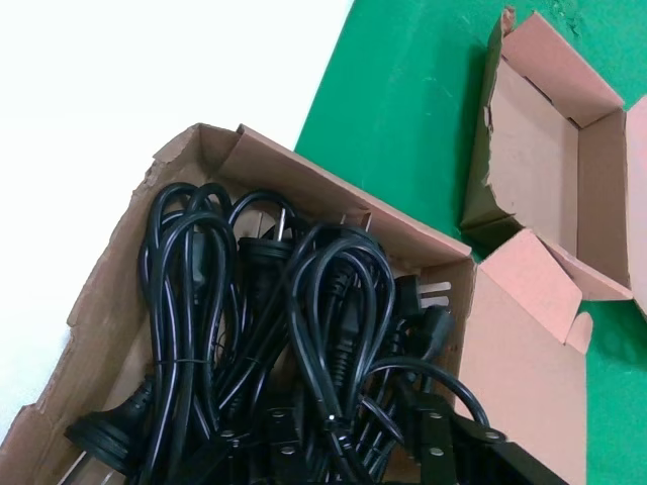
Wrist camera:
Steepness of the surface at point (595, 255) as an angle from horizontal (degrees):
86
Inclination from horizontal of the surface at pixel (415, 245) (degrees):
84
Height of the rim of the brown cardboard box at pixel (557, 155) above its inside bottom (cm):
5
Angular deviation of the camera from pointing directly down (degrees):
31
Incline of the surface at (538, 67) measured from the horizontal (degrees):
82
